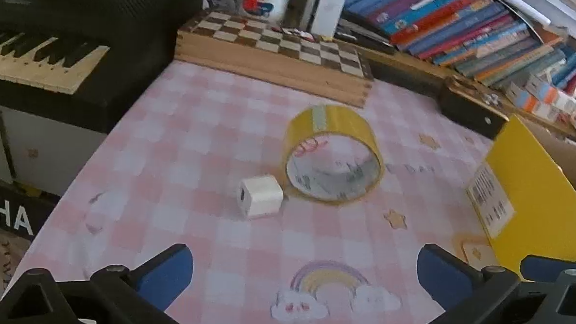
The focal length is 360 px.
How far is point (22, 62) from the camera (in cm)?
35.7
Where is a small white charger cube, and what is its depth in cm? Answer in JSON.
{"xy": [261, 196], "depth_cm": 28.8}
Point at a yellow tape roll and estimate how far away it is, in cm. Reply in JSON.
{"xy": [334, 158], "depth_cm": 40.4}
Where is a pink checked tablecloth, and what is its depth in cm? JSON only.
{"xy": [200, 149], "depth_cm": 35.2}
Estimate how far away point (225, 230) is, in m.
0.281
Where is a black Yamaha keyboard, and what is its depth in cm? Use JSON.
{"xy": [9, 32], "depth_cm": 39.7}
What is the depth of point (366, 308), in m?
0.258
